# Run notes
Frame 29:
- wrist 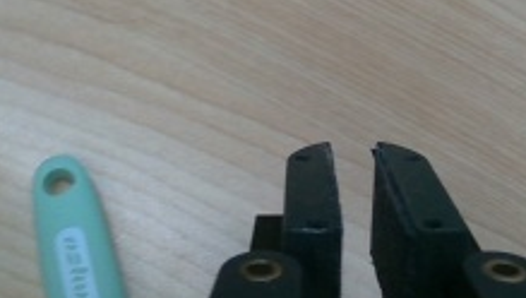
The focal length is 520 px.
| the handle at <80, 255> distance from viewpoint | 13.3 cm |
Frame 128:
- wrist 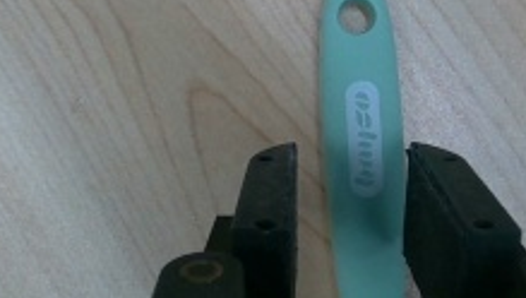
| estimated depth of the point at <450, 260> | 7.3 cm |
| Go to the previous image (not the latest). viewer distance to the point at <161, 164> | 15.2 cm |
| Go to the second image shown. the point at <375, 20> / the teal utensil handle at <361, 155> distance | 3.0 cm |
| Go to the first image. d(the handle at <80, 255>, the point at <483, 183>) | 11.6 cm |
